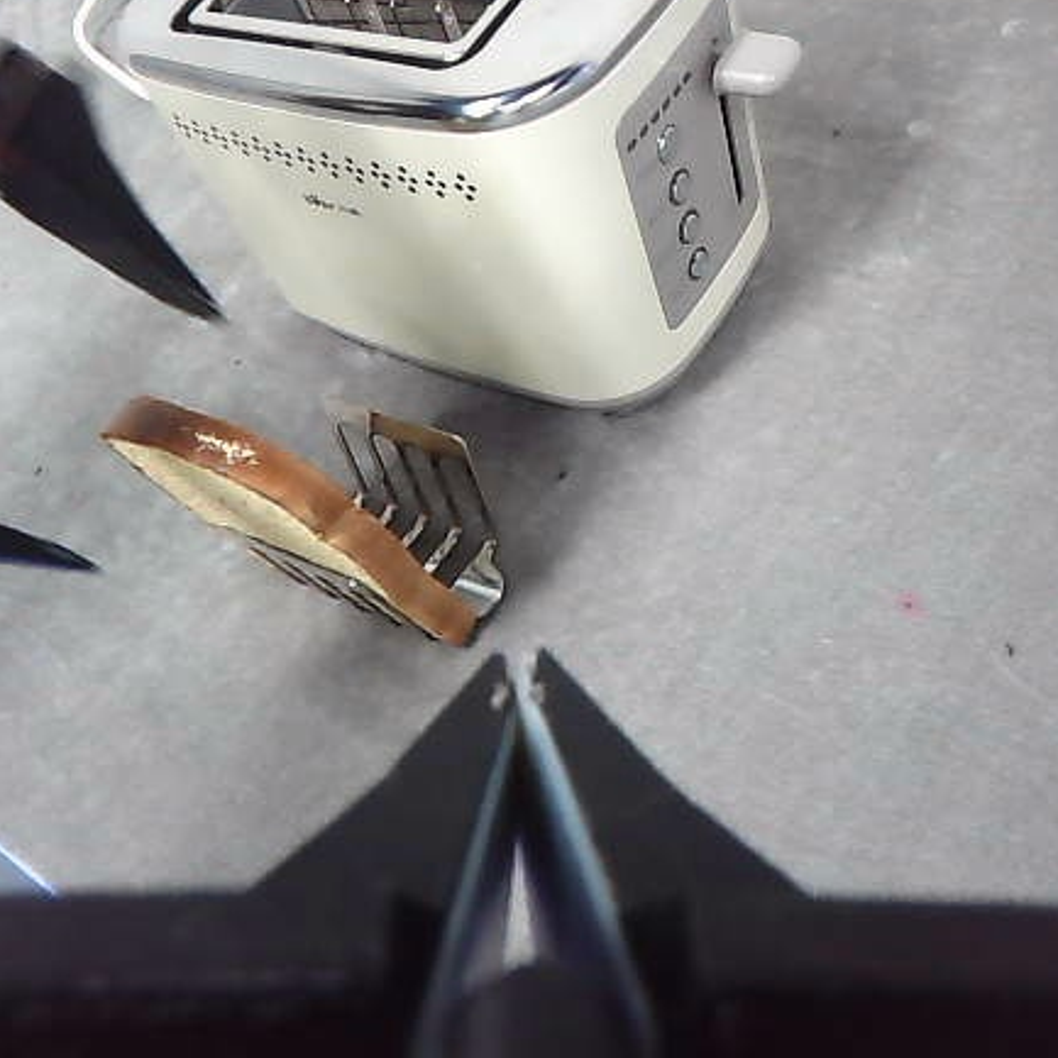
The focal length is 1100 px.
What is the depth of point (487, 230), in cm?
41.0
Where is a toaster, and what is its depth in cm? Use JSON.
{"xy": [465, 116], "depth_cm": 36.9}
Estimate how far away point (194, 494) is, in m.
0.412
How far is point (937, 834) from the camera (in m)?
0.361
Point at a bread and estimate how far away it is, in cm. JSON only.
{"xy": [248, 485], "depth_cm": 35.3}
